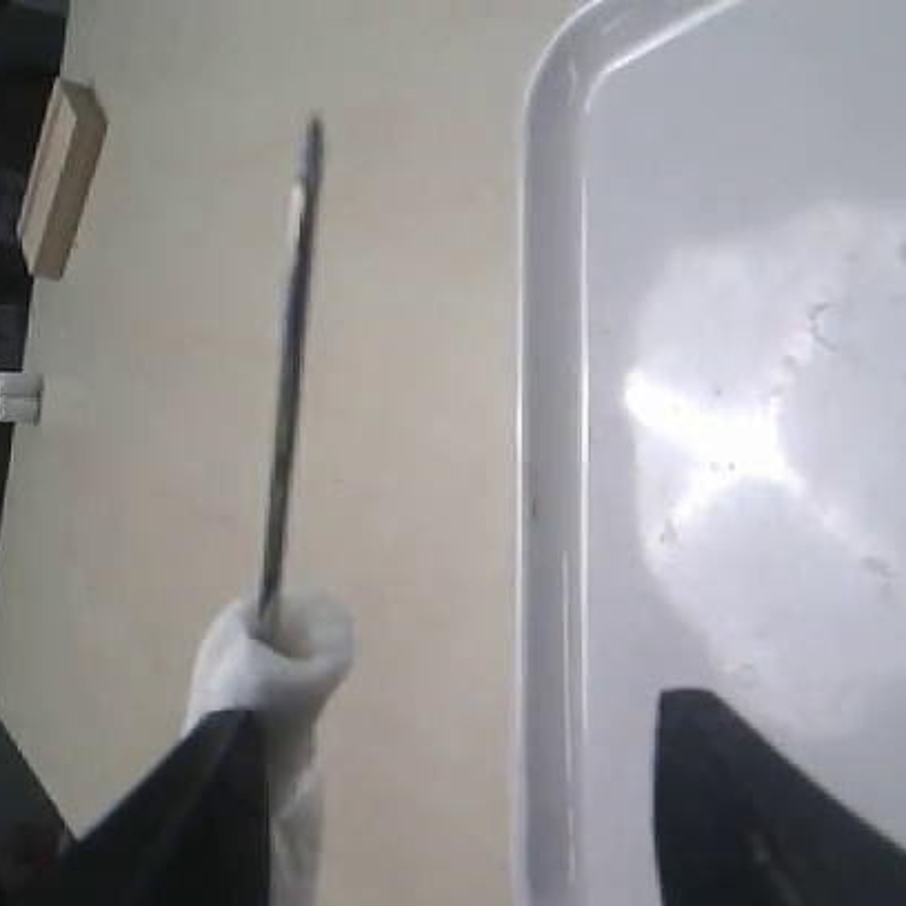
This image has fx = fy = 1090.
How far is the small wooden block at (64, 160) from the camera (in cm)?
66.5
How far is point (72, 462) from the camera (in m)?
0.656
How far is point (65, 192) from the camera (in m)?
0.657
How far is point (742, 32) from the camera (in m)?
0.253
